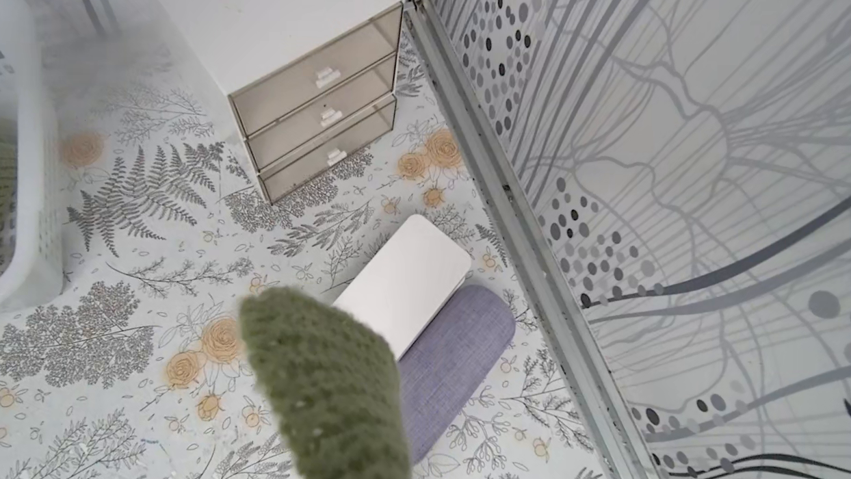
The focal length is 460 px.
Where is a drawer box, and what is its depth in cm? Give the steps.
Position in the image: (369, 85)
Endpoints: (252, 155), (394, 69)
Apparent span = sqrt((394 - 252)**2 + (155 - 69)**2) = 166 px
Real span ~ 14.5 cm
Depth = focal length * real span / apparent span = 460 * 14.5 / 166 = 40.2 cm
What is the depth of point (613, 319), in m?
0.44
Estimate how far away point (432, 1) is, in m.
0.59
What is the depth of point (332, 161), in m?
0.45
